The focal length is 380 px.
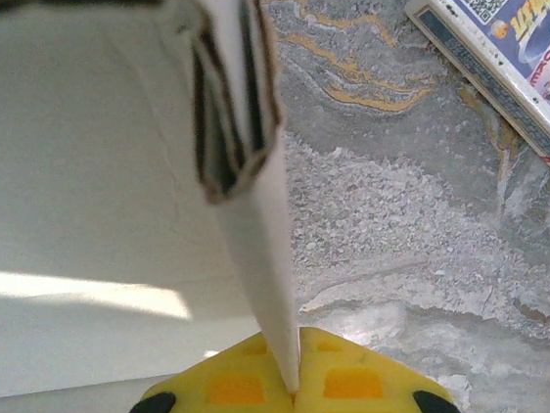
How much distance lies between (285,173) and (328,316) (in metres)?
0.054

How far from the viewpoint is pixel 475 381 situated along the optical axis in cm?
14.6

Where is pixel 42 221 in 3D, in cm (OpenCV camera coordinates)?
(-7.4, 0.5, 12.4)

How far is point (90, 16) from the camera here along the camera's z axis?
111 millimetres

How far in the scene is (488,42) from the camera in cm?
10.2

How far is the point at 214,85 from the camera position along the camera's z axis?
116 millimetres

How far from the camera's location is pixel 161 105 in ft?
0.385

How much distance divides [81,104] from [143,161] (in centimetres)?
2.4

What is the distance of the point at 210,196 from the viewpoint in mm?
125

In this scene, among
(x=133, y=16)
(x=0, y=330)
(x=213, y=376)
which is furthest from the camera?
(x=0, y=330)

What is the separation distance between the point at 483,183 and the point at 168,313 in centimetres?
11.9

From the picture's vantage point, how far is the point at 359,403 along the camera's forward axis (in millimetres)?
60

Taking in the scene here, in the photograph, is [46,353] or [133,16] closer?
[133,16]

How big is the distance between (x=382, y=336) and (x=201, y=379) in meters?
0.090

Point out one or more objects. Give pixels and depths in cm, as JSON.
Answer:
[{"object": "printed blue card box", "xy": [524, 59], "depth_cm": 10.4}, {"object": "box floor", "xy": [83, 215], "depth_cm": 12.4}]

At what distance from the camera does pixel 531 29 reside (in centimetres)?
10.2

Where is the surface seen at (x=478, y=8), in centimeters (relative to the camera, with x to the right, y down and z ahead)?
(5.5, -5.4, 10.1)

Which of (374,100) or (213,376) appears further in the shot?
(374,100)
